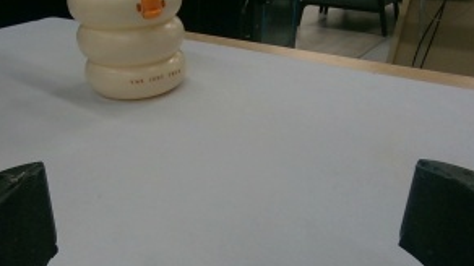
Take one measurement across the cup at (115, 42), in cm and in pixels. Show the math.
True span ≈ 9.3 cm
Endpoints: (78, 42), (180, 42)
Span in the image = 180 - 78 = 102 px
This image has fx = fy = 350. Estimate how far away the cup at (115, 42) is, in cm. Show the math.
Depth = focal length · true span / span in the image = 350 · 9.3 / 102 = 31.9 cm
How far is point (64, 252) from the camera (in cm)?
18.7
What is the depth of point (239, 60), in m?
0.43
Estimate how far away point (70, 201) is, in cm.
22.1
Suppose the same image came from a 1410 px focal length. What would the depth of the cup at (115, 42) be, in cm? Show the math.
Depth = focal length · true span / span in the image = 1410 · 9.3 / 102 = 128.6 cm
